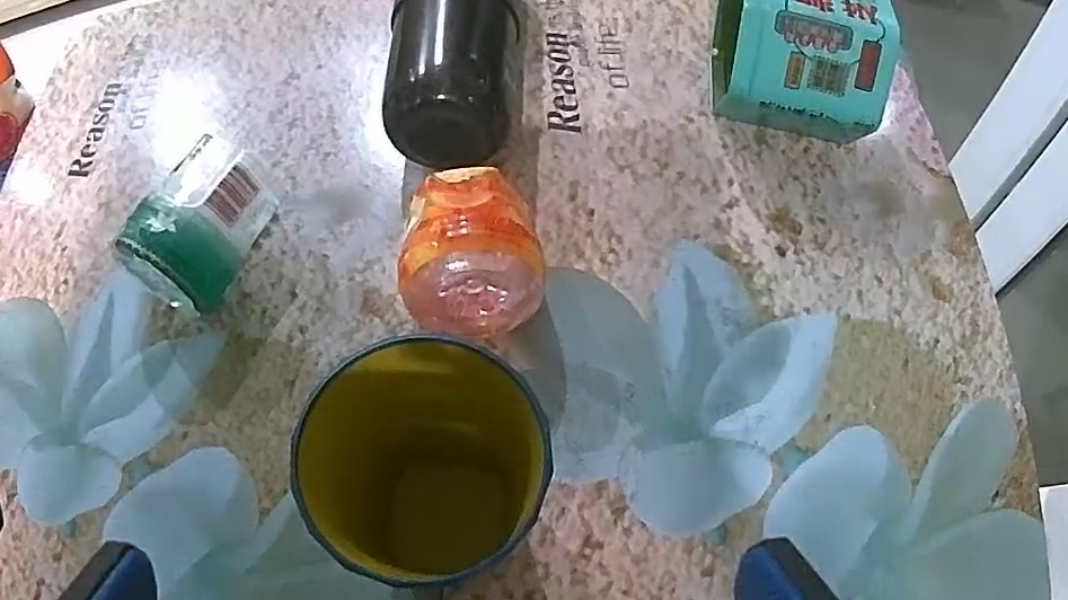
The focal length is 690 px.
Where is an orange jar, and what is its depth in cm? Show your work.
Pixel: (470, 255)
Edge pixels: (403, 236), (546, 267)
Size in pixels = sqrt((546 - 403)^2 + (267 - 236)^2) = 146 px
True size: about 6.3 cm
Distance from the camera = focal length * true size / size in pixels = 690 * 6.3 / 146 = 29.8 cm
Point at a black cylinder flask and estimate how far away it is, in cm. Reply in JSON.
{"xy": [455, 54], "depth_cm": 32.9}
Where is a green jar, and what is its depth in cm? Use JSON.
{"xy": [195, 234], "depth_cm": 31.1}
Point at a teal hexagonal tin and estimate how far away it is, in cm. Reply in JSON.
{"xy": [800, 47], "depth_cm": 29.9}
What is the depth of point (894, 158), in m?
0.36
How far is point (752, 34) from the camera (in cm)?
30.2
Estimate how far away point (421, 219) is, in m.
0.30
